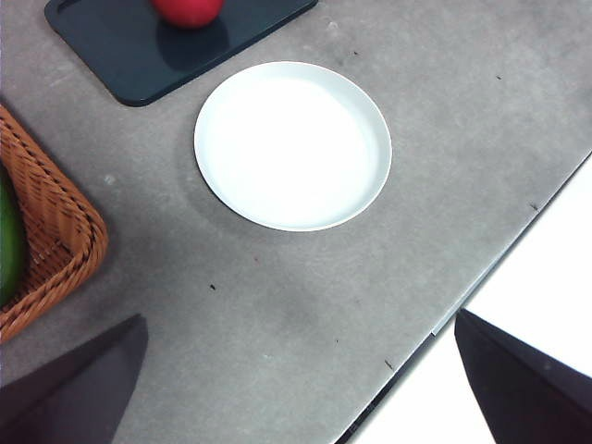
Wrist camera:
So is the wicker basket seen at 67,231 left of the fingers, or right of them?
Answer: Left, no doubt.
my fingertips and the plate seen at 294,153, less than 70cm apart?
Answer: Yes
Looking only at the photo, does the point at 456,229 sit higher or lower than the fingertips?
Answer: The point at 456,229 is higher in the photo.
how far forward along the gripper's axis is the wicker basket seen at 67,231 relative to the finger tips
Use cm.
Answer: About 19.8cm.
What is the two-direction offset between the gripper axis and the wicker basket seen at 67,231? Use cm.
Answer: Move 18.3cm left and 5.0cm down.
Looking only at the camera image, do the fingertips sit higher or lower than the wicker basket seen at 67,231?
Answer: The fingertips are lower in the camera image.
